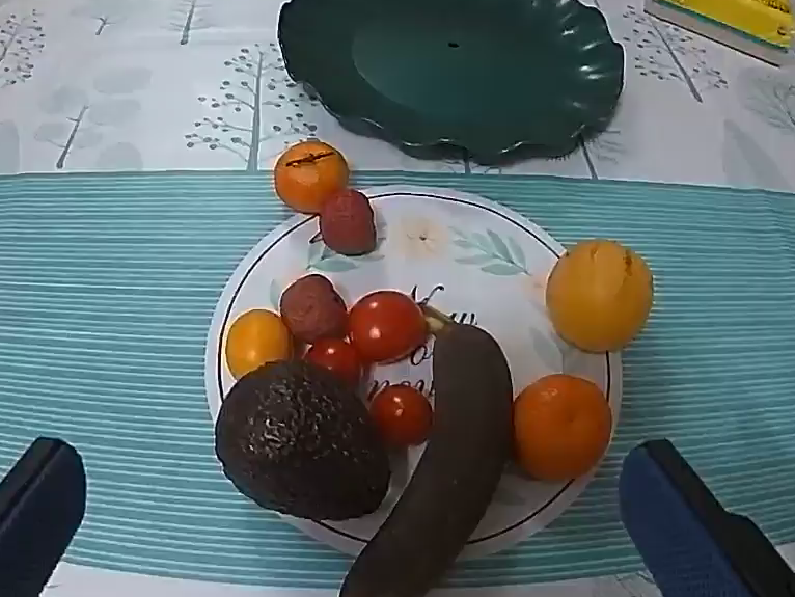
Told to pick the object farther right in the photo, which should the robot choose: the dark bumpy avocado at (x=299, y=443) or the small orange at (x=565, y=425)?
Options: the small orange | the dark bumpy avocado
the small orange
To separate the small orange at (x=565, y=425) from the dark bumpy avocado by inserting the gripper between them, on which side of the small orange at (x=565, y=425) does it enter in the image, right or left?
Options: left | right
left
